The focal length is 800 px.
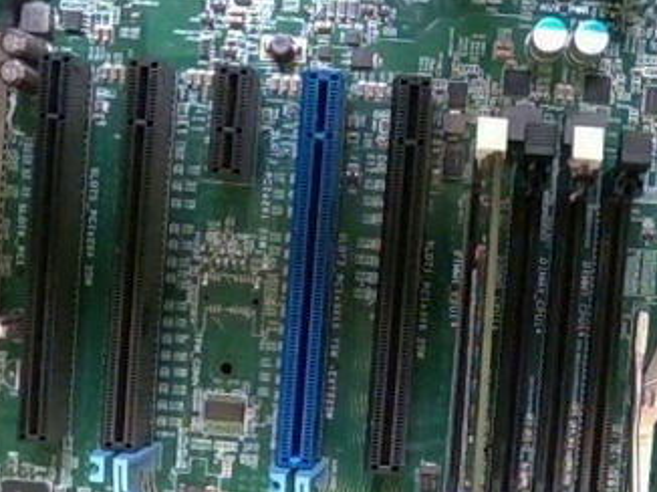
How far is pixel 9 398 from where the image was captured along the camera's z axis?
196mm

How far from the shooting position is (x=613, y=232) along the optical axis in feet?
0.583

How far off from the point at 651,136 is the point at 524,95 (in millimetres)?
33

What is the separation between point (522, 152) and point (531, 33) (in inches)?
1.34

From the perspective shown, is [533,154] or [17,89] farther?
[17,89]

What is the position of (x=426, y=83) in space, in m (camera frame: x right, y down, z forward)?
(0.022, -0.036, 0.181)

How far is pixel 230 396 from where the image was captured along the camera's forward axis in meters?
0.190

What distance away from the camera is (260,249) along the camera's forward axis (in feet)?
0.626

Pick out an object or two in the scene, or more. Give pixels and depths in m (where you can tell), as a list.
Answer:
- motherboard (224,345): 0.191 m
- white latch (488,132): 0.165 m
- ram (478,428)

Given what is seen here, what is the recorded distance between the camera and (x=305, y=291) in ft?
0.599

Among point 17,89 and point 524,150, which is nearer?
point 524,150

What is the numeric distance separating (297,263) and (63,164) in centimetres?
5.9

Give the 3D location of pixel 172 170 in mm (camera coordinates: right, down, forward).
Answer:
(-36, -17, 194)

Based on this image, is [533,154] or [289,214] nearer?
[533,154]

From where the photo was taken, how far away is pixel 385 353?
181mm

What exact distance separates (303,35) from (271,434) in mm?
95

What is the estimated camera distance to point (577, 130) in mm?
165

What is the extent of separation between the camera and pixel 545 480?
0.177 meters
